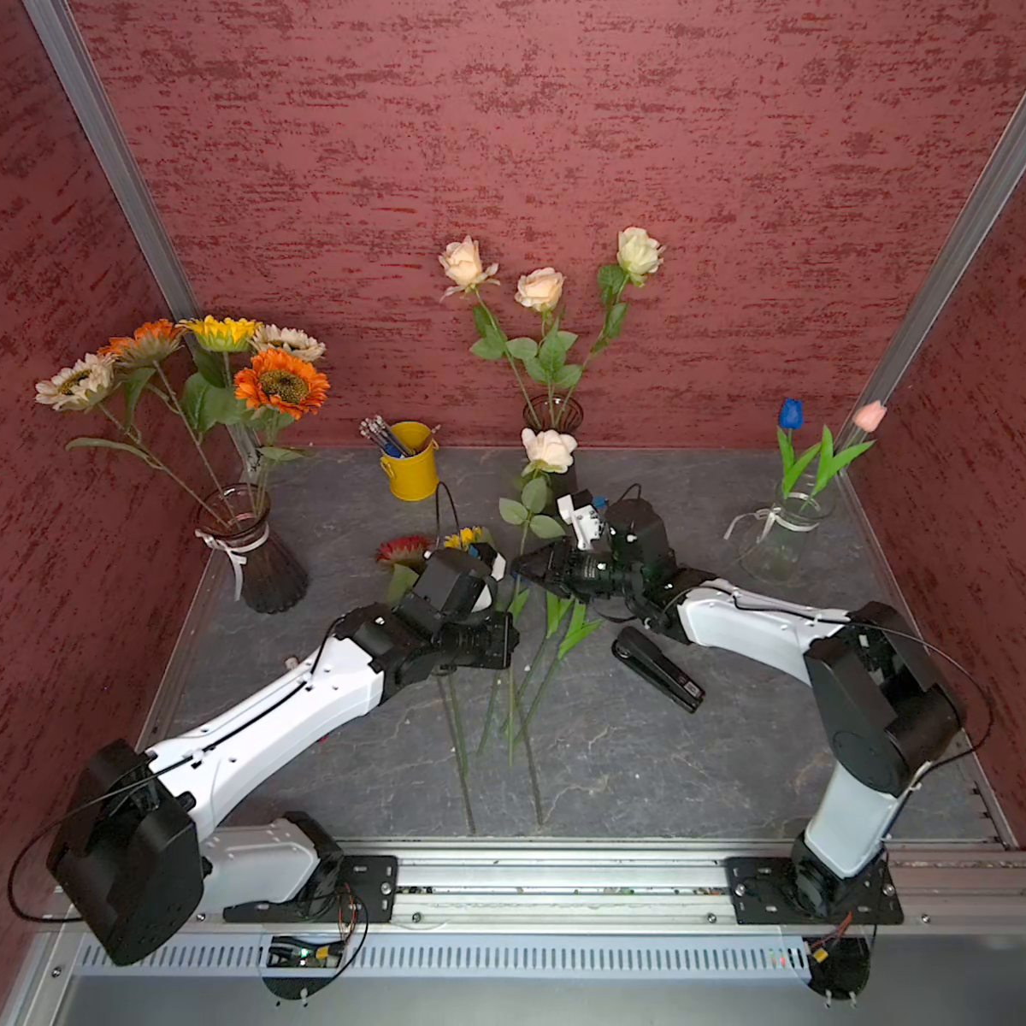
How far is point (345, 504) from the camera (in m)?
1.152
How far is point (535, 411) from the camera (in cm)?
100.9
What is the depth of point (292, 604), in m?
0.999
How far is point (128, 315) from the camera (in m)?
0.888
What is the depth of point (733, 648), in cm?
62.9
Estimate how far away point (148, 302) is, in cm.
93.7
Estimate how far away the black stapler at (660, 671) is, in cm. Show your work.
Physical span ≈ 15.2 cm
Edge pixels: (618, 636), (701, 706)
Apparent span = √((701 - 618)² + (706 - 636)²) = 109 px
Focal length ≈ 620 px
Depth = focal length × physical span / apparent span = 620 × 15.2 / 109 = 86.5 cm
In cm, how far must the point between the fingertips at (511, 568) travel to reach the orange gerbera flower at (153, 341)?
52.9
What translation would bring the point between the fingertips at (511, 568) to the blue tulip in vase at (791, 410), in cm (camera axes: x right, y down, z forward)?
40.1, -22.4, 2.6
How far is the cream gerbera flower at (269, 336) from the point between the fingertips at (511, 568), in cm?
44.1
